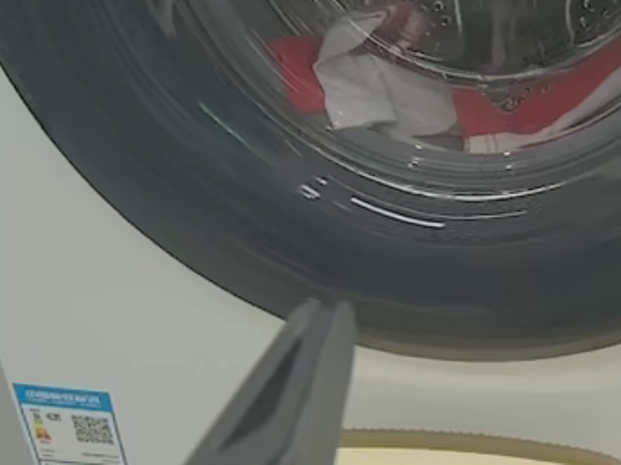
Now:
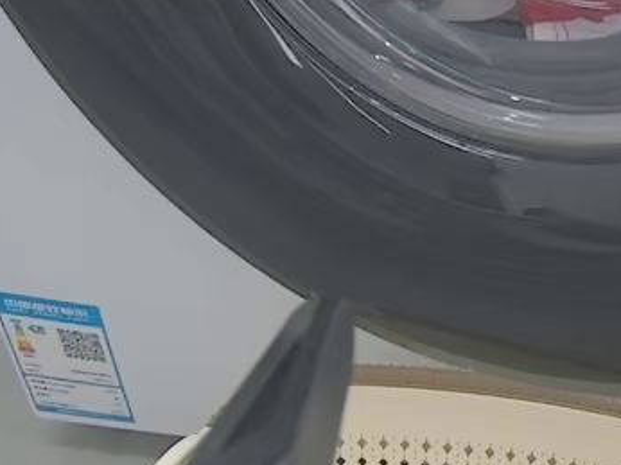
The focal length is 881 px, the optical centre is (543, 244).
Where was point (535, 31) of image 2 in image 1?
[472, 143]
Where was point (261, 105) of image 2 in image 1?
[251, 209]
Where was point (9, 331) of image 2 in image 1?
[28, 420]
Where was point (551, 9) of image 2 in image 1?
[486, 123]
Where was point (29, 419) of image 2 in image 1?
out of view
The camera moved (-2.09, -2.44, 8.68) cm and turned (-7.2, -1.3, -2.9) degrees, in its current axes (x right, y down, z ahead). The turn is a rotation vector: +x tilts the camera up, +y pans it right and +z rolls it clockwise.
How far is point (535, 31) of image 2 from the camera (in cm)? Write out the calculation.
Match in image 1: (472, 143)
Lens distortion: small
With the camera's turn undone = (472, 143) rotated by (7.2, 1.3, 2.9) degrees = (499, 26)
Parallax in x = 499 − 535 = -36 px
Pixels from centre = 499 − 543 = -44 px
Depth = (focal length × move right − pixels from centre × move ahead) ÷ parallax = (881 × (-2.09) − (-44) × 8.68) ÷ (-36) = (-1841.29 − (-381.92)) ÷ (-36) = -1459.37 ÷ (-36) = 40.5 cm
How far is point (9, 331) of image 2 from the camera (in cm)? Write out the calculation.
Match in image 1: (28, 420)
Lens distortion: too large to triangulate
Depth ≈ 51.3 cm
